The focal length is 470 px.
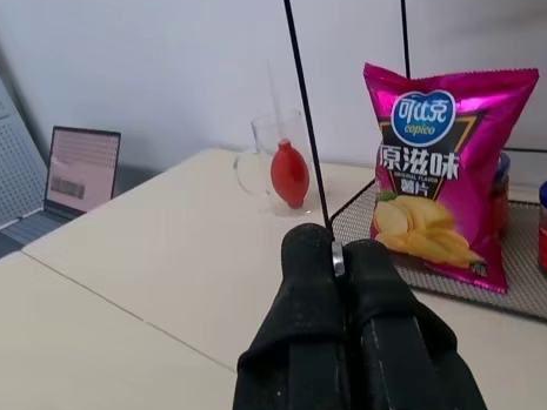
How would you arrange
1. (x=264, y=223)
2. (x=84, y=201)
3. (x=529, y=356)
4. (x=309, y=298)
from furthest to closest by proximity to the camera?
(x=84, y=201) → (x=264, y=223) → (x=529, y=356) → (x=309, y=298)

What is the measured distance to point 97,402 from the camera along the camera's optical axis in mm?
388

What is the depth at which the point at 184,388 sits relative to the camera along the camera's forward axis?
0.382 m

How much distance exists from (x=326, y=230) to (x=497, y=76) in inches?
12.74

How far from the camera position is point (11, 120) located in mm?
1451

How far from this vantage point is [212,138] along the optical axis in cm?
94.0

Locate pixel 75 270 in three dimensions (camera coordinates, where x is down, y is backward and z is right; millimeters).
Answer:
(87, -610, -259)

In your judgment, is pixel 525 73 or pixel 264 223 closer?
pixel 525 73

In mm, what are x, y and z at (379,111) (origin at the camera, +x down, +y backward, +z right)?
(-83, -409, 93)

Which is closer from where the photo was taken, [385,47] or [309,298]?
[309,298]

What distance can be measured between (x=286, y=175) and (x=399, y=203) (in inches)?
8.23

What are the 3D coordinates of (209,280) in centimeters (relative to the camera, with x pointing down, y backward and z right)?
(8.5, -52.2, -7.1)

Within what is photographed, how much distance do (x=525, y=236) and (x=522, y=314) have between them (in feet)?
0.376

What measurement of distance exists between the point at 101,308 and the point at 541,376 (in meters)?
0.433

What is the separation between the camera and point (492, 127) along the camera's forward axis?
1.170 feet

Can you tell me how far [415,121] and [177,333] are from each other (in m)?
0.295

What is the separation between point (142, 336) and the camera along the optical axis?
18.00 inches

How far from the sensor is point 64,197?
1.215 metres

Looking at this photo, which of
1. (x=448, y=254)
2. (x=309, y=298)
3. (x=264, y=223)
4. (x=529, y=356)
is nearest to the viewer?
(x=309, y=298)

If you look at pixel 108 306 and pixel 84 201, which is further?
pixel 84 201

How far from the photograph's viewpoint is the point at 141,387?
0.393 meters

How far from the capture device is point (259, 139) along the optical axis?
59.9 centimetres

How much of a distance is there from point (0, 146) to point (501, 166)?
57.54 inches
